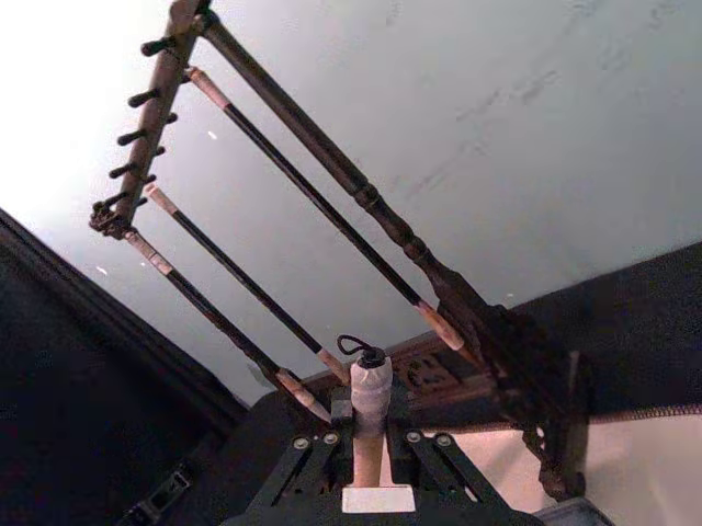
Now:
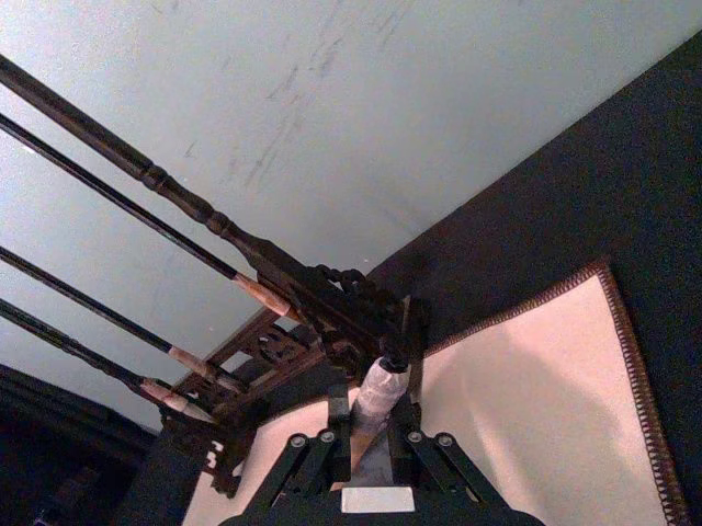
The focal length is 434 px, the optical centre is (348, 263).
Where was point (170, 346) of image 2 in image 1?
[320, 348]
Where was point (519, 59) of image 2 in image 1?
out of view
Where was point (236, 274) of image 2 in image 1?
[419, 300]
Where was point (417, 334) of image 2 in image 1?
[584, 395]
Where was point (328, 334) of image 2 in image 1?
[501, 380]
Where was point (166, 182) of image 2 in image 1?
[377, 202]
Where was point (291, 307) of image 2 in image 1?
[465, 343]
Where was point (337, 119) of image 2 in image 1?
[525, 151]
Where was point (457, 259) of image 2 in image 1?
[637, 322]
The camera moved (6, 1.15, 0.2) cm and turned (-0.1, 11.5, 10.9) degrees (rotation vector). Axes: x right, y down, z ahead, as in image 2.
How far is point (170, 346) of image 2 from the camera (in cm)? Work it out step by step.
In image 1: (320, 348)
Lens distortion: small
With the camera's turn undone = (320, 348) rotated by (0.1, -11.5, -10.9) degrees = (248, 362)
Parallax in x = 248 - 170 = 78 px
Pixels from centre = 248 - 348 = -100 px
Depth = (focal length * move right - pixels from centre * move ahead) / parallax = (434 * 6 - (-100) * 0.2) / 78 = (2604 - (-20)) / 78 = 2624 / 78 = 33.6 cm
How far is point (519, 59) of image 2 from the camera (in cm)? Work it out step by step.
In image 1: out of view, so can't triangulate
Depth by eye ≈ 29.9 cm
